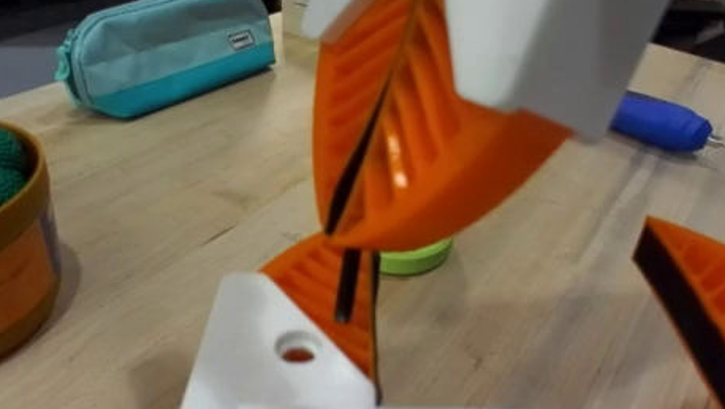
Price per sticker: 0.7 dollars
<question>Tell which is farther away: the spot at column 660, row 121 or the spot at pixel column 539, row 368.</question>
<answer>The spot at column 660, row 121</answer>
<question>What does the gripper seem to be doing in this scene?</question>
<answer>Handling a thin dark object</answer>
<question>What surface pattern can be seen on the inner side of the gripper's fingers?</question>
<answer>They have a row of raised parallel ribs.</answer>
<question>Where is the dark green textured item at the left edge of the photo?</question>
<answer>Inside a round container</answer>
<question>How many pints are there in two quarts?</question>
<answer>Four pints</answer>
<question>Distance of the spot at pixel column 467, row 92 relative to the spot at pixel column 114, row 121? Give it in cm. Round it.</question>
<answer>Approximately 54 cm</answer>
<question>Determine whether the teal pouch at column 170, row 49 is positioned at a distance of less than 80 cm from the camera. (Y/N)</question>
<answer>Y</answer>
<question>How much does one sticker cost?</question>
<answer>One sticker costs 0.7 dollars.</answer>
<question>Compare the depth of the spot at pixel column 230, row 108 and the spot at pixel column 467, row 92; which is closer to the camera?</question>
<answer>The spot at pixel column 467, row 92</answer>
